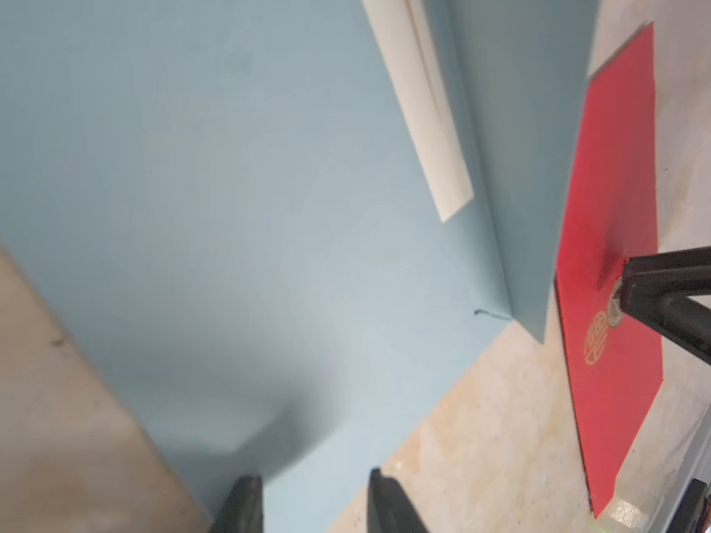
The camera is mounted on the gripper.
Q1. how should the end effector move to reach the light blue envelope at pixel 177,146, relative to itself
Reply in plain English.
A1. Approximately 2.2 centimetres to the left, 7.1 centimetres up and 0.9 centimetres forward.

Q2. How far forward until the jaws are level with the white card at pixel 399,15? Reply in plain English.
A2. I'd say 4.1 centimetres.

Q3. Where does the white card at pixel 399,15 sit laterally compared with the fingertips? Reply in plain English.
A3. About 2.1 centimetres to the right.

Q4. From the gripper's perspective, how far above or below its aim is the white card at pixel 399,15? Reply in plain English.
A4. Shift 9.0 centimetres up to line up.

